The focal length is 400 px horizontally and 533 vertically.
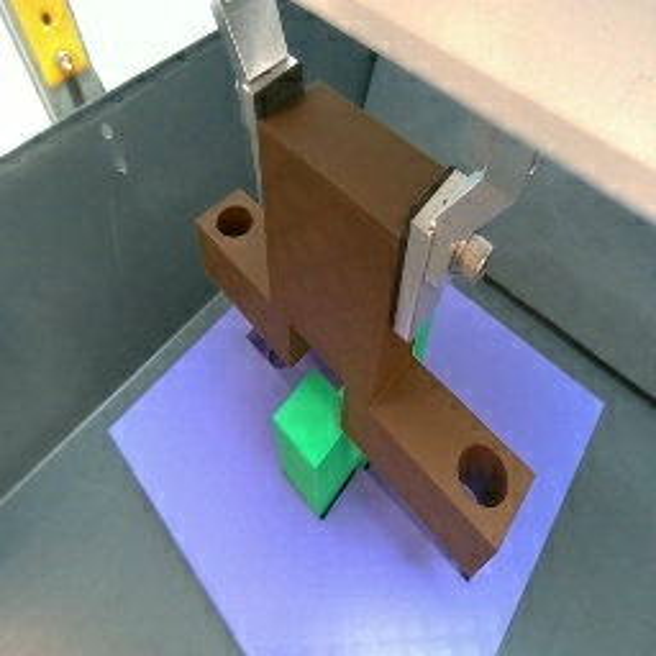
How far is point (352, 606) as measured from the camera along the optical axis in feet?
0.68

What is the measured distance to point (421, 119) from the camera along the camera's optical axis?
1.321 feet

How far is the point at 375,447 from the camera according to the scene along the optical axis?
172 mm

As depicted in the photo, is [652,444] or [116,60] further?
[116,60]

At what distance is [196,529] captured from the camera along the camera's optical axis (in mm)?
226

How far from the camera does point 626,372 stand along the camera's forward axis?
322mm

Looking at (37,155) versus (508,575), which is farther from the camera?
(37,155)

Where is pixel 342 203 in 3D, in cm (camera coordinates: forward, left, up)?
(11.7, -0.6, 2.7)

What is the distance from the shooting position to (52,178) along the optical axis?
260mm

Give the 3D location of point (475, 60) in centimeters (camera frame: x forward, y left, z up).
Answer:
(6.9, -2.7, 3.5)

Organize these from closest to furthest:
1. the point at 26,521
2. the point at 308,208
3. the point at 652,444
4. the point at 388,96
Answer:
the point at 308,208
the point at 26,521
the point at 652,444
the point at 388,96

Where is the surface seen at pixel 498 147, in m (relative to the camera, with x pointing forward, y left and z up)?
(0.090, -0.040, 0.031)

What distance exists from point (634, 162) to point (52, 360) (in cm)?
33.6

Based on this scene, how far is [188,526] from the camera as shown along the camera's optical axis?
22.7 cm

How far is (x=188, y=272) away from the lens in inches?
13.86

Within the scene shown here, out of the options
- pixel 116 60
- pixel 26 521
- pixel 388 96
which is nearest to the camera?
pixel 26 521

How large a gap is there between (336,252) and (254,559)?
15.1 centimetres

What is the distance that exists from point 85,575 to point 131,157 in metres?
0.22

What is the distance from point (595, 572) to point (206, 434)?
0.27 m

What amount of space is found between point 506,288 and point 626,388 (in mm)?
112

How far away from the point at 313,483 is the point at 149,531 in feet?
0.48

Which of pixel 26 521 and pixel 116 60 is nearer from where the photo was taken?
pixel 26 521

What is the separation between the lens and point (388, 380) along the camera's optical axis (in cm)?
16.5
